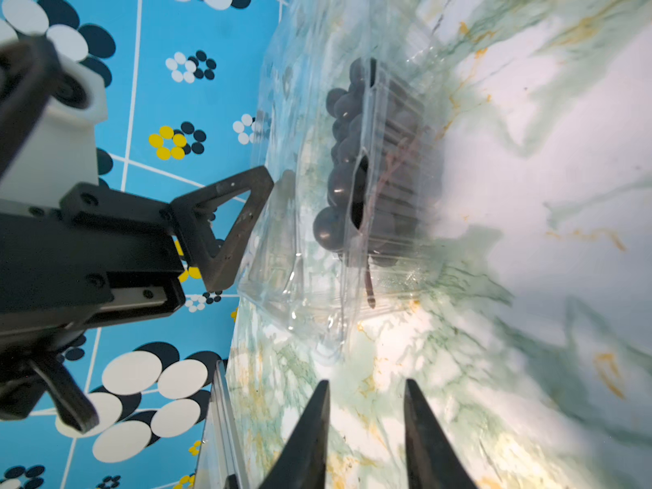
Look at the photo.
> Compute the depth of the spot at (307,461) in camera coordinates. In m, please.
I'd say 0.062 meters.
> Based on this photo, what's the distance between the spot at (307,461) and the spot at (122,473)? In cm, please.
Approximately 71.5 centimeters.
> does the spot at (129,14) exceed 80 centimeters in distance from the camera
no
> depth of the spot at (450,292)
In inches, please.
About 5.0 inches from the camera.
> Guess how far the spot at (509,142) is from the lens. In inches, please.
Its depth is about 4.3 inches.
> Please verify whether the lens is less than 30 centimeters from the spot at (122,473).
no
